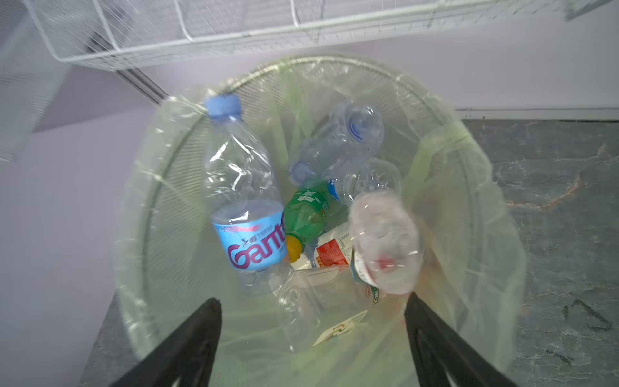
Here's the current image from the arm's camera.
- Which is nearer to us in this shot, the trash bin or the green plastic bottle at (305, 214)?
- the trash bin
